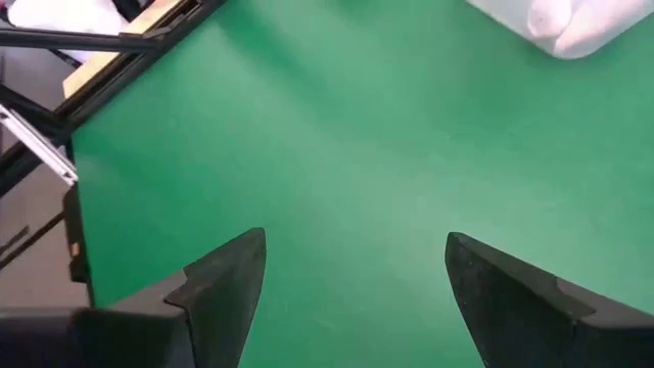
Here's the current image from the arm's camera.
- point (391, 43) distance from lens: 39.0 centimetres.
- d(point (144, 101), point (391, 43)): 40.4 centimetres.
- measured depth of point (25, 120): 53.2 centimetres.
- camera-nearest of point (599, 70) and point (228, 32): Point (599, 70).
